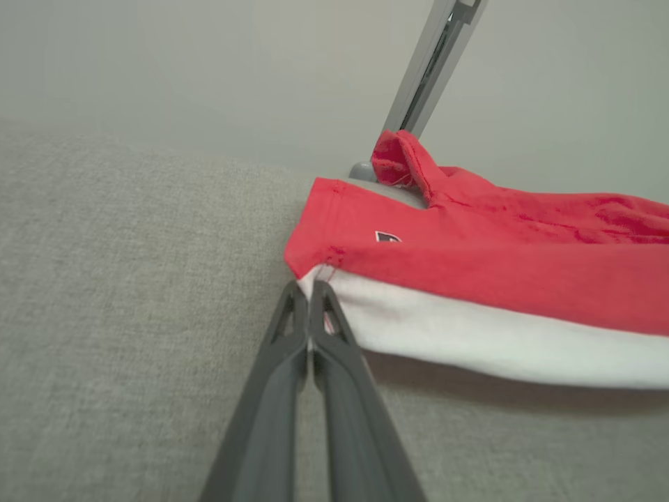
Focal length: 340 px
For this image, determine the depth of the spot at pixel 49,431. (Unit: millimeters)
86 millimeters
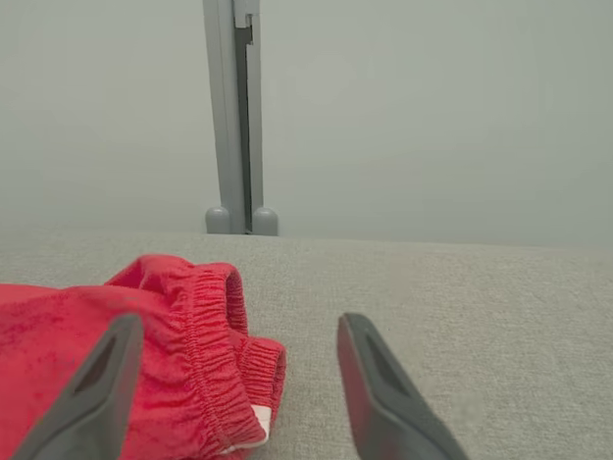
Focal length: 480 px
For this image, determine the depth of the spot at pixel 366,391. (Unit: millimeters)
86 millimeters
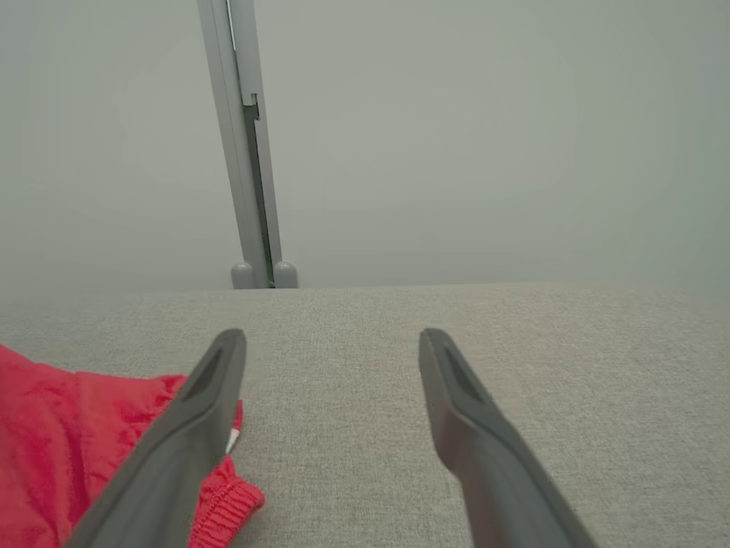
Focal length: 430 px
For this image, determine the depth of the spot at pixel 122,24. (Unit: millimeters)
561 millimeters
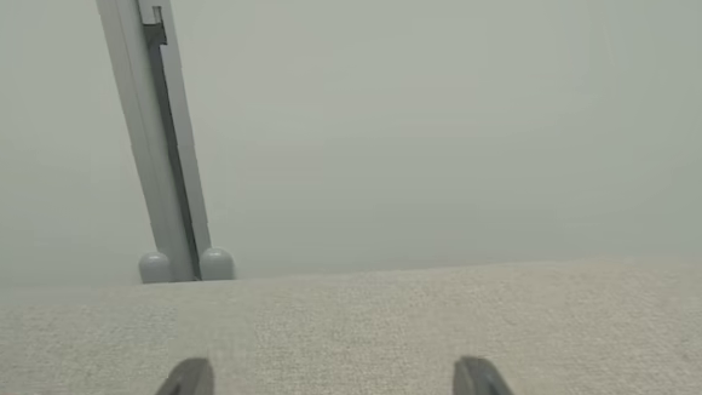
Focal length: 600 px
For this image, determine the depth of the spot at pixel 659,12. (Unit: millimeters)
658 millimeters
